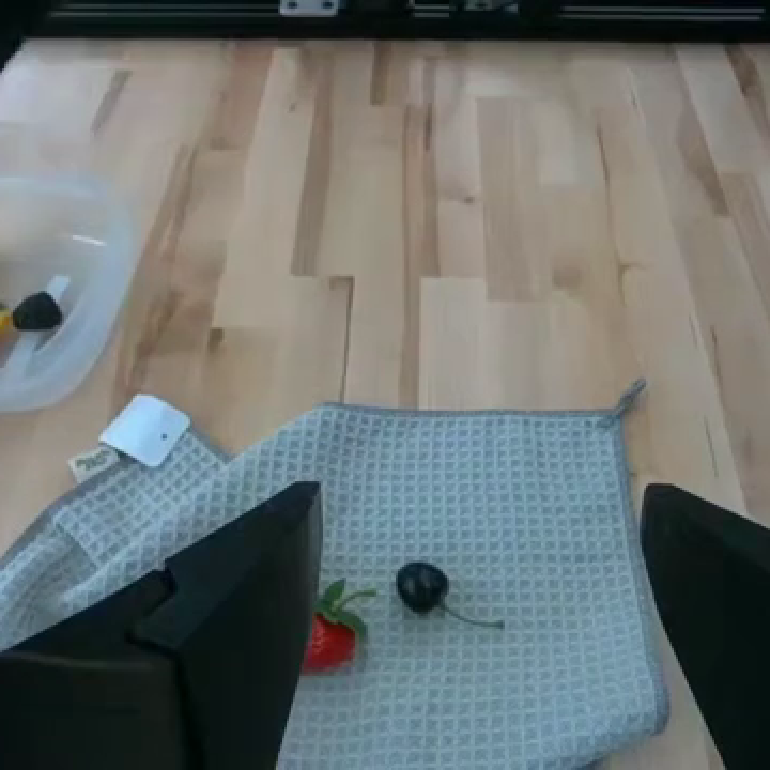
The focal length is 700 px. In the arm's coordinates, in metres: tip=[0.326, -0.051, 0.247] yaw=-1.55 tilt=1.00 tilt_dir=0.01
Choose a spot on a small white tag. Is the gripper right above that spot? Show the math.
Small white tag: pixel (152, 430)
Spot straight below the gripper: (431, 769)
Offset right in the image: about -0.155 m
Offset up in the image: about 0.164 m
Image right, in the arm's axes = (cos(yaw), sin(yaw)) = (cos(-1.55), sin(-1.55)) = (0.021, -1.000)
Image up, in the arm's axes = (-sin(yaw), cos(yaw)) = (1.000, 0.021)
Move = offset right * image right + offset up * image up = -0.155 * (0.021, -1.000) + 0.164 * (1.000, 0.021) = (0.161, 0.158) m
Goal = tip + move = (0.326, -0.051) + (0.161, 0.158) = (0.487, 0.107) m
Length of the move = sqrt(0.161^2 + 0.158^2) = 0.226 m
Lined up (within 0.02 m)? 0.226 >= 0.02, so no
